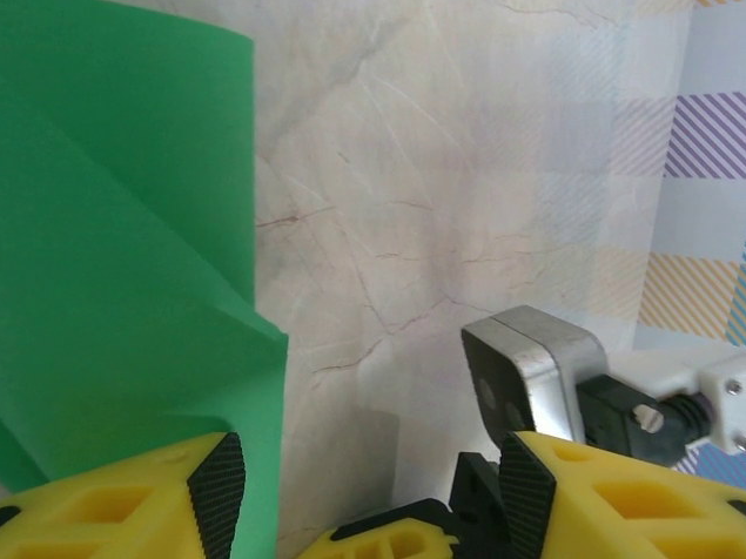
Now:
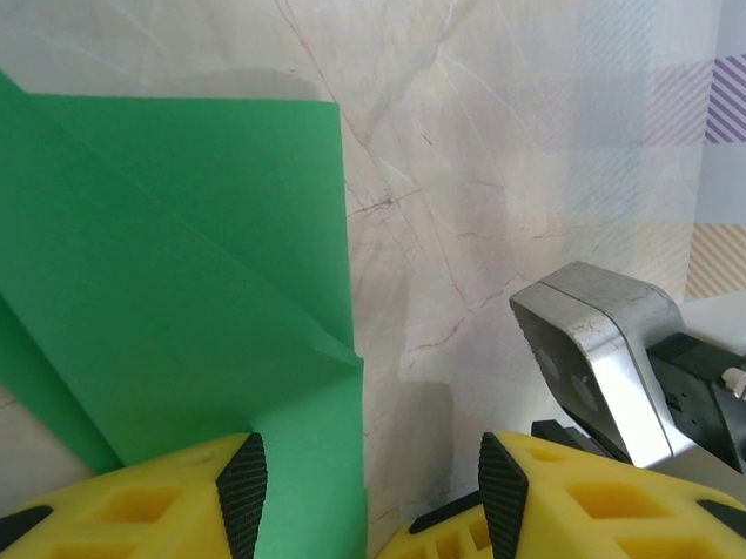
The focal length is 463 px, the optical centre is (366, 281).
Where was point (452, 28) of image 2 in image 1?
[378, 45]
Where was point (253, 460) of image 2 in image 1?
on the gripper
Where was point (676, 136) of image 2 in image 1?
[633, 168]
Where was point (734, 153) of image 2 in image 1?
[693, 188]
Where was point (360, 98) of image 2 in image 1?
[262, 109]
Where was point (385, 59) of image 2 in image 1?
[295, 71]
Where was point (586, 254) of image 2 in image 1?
[528, 279]
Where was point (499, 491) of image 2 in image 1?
on the gripper
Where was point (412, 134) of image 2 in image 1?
[325, 150]
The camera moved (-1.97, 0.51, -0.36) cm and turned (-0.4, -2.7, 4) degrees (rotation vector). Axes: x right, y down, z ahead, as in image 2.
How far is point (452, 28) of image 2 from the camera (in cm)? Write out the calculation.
Match in image 1: (378, 45)
Lens distortion: small
Without the rotation = (378, 45) rotated by (0.4, 2.7, -4) degrees = (383, 40)
Parallax in x = 383 - 452 = -69 px
Pixels from centre = 383 - 366 = 17 px
Depth = (focal length × move right - pixels from centre × move ahead) / parallax = (463 × (-1.97) - 17 × (-0.36)) / (-69) = (-912.11 - (-6.12)) / (-69) = -905.99 / (-69) = 13.1 cm
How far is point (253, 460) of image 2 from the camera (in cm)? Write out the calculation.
Match in image 1: it moves with the camera, so can't triangulate
Depth ≈ 8.6 cm
